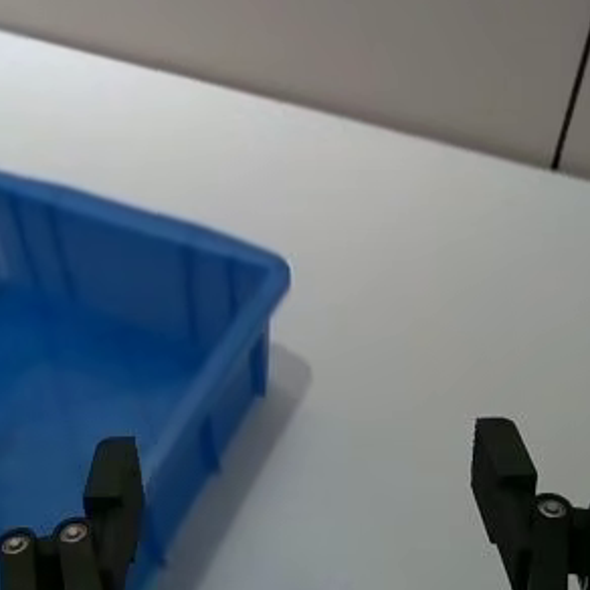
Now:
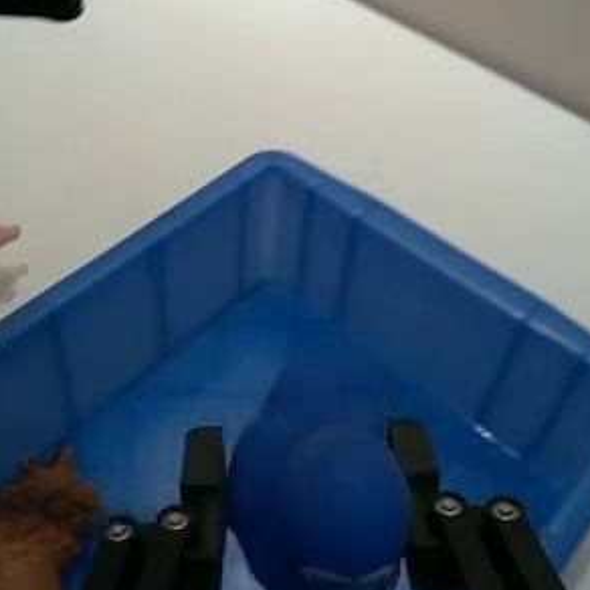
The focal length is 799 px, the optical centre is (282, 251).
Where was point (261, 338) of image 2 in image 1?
[10, 326]
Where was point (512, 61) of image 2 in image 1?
[206, 70]
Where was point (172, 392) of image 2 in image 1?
out of view
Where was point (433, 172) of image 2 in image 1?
[148, 170]
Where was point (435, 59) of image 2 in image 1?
[143, 83]
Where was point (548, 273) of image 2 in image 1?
[248, 223]
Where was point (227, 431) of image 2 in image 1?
out of view
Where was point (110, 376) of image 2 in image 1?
out of view
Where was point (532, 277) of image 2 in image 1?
[235, 229]
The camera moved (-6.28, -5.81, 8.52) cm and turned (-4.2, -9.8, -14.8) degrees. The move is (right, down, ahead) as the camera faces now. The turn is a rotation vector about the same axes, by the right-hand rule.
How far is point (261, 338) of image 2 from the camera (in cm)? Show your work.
Match in image 1: (10, 326)
Lens distortion: small
Corrected for the turn = (10, 326) rotated by (4.2, 9.8, 14.8) degrees = (152, 214)
Parallax in y = 214 − 338 = -124 px
Pixels from centre = 214 − 251 = -37 px
Depth = (focal length × move down − pixels from centre × move ahead) / parallax = (799 × (-5.81) − (-37) × 8.52) / (-124) = (-4642.19 − (-315.24)) / (-124) = -4326.95 / (-124) = 34.9 cm
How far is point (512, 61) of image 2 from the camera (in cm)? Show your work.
Match in image 1: (206, 70)
Lens distortion: small
Corrected for the turn = (206, 70) rotated by (4.2, 9.8, 14.8) degrees = (399, 11)
Parallax in x = 399 − 512 = -113 px
Pixels from centre = 399 − 282 = 117 px
Depth = (focal length × move right − pixels from centre × move ahead) / parallax = (799 × (-6.28) − 117 × 8.52) / (-113) = (-5017.72 − 996.84) / (-113) = -6014.56 / (-113) = 53.2 cm
